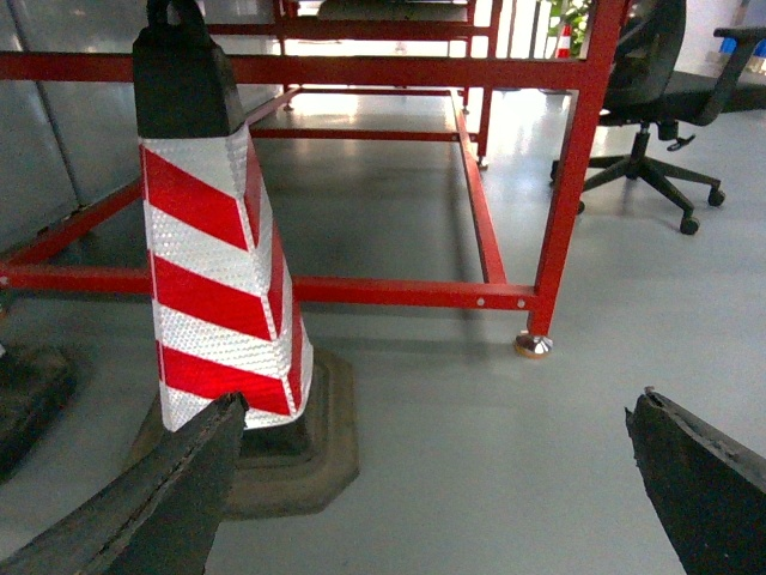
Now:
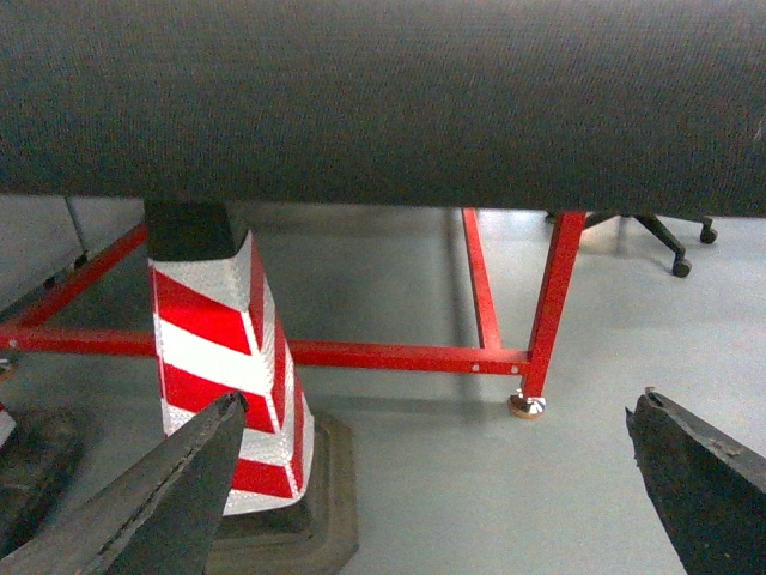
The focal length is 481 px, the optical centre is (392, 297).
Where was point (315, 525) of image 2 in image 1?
[314, 448]
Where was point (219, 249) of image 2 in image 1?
[213, 127]
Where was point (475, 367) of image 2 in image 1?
[480, 301]
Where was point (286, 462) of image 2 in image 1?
[283, 375]
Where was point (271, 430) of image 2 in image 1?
[267, 336]
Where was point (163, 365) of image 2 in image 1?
[154, 259]
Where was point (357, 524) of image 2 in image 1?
[357, 449]
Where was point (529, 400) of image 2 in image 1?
[536, 339]
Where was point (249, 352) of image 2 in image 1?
[245, 247]
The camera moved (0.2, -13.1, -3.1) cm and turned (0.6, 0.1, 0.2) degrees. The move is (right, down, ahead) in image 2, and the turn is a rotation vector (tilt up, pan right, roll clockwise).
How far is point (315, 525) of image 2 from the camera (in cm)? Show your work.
Match in image 1: (314, 448)
Lens distortion: small
Without the rotation = (314, 448) rotated by (-0.6, -0.1, -0.2) degrees = (313, 454)
Shift in y = 454 - 525 = -71 px
Pixels from centre = 454 - 297 = 157 px
Depth = (focal length * move down - pixels from centre * move ahead) / shift = (481 * (-13.1) - 157 * (-3.1)) / (-71) = (-6301.1 - (-486.7)) / (-71) = -5814.4 / (-71) = 81.9 cm
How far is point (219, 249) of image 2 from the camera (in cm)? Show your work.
Match in image 1: (213, 127)
Lens distortion: small
Without the rotation = (213, 127) rotated by (-0.6, -0.1, -0.2) degrees = (212, 133)
Shift in y = 133 - 249 = -116 px
Pixels from centre = 133 - 297 = -164 px
Depth = (focal length * move down - pixels from centre * move ahead) / shift = (481 * (-13.1) - (-164) * (-3.1)) / (-116) = (-6301.1 - 508.4) / (-116) = -6809.5 / (-116) = 58.7 cm
